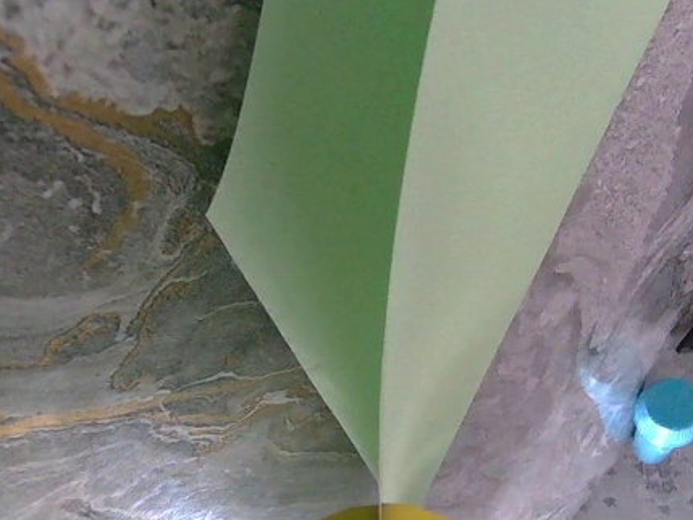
**Which has the larger distance to the camera, the point at <218, 352> or the paper plane at <393, 157>?
Options: the point at <218, 352> | the paper plane at <393, 157>**
the point at <218, 352>

**Tell me if the point at <501, 469> is farther away than the point at <13, 154>.
Options: Yes | No**
Yes

**How much distance separates the camera from the marbled table at <7, 238>?
Options: 0.015 m | 0.032 m | 0.067 m**
0.067 m

**How much is the distance from the paper plane at <393, 157> to the marbled table at <7, 238>?
Options: 0.010 m | 0.041 m | 0.025 m | 0.016 m**
0.041 m

**What's the z-distance of the point at <666, 356> from the camera?
Options: 0.430 m | 0.904 m**
0.430 m

**Distance of the point at <13, 154> relative to the point at <280, 218>?
Options: 0.016 m | 0.028 m**
0.028 m

**Estimate the camera's range to the point at <280, 218>.
Options: 0.287 m | 0.147 m | 0.075 m | 0.039 m**
0.075 m

**I want to know how far the point at <272, 162> is from the camera.
Options: 0.139 m | 0.074 m**
0.074 m

